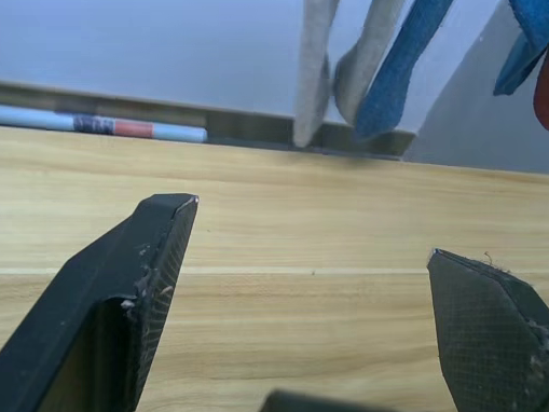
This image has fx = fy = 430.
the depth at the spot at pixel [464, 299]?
0.085 m
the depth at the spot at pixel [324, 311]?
0.246 m
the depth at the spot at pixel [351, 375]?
0.223 m
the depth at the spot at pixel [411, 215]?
0.308 m
